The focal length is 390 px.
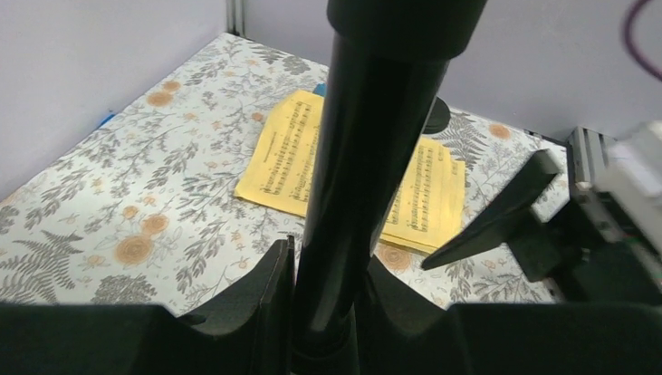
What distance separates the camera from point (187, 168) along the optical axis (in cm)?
54.5

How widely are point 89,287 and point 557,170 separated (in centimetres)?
45.4

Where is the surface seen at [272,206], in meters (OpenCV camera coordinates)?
(-0.078, 0.025, 0.519)

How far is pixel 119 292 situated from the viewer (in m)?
0.41

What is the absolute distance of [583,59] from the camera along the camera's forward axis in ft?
2.22

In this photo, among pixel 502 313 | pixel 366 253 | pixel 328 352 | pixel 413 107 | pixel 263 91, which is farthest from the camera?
pixel 263 91

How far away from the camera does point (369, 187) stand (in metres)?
0.08

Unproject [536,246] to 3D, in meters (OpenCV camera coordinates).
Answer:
(0.154, 0.044, 0.289)

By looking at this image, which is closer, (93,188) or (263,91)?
(93,188)

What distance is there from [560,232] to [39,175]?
59.1cm

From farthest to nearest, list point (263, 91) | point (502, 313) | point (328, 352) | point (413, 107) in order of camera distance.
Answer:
point (263, 91)
point (328, 352)
point (413, 107)
point (502, 313)

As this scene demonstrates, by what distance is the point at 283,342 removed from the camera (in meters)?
0.10

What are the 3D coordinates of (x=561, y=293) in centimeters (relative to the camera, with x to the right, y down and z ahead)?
(16.8, 7.8, 28.1)

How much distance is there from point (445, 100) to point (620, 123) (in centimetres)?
32.4

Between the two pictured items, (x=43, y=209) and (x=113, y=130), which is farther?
(x=113, y=130)

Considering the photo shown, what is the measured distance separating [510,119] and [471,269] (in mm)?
424

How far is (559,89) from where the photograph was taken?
28.47 inches

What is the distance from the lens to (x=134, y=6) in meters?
0.57

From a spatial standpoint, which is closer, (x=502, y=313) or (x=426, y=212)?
(x=502, y=313)

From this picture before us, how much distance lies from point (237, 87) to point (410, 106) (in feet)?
2.20

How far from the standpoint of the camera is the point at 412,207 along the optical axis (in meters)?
0.55

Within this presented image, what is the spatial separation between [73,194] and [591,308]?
0.57 metres

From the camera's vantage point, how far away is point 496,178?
0.62 m
